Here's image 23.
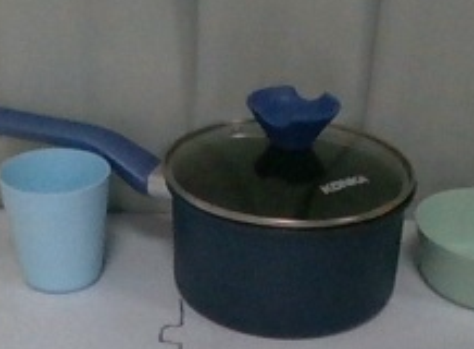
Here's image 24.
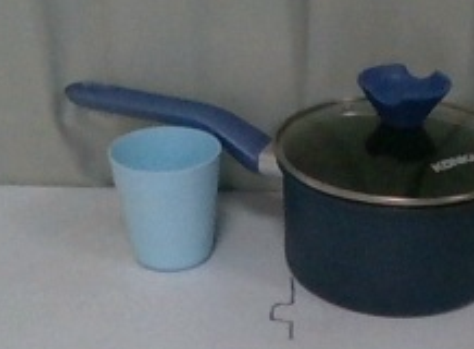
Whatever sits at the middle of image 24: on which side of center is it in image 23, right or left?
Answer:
Left.
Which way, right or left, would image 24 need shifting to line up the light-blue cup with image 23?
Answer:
Left.
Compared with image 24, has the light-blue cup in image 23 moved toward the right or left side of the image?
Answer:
Left.
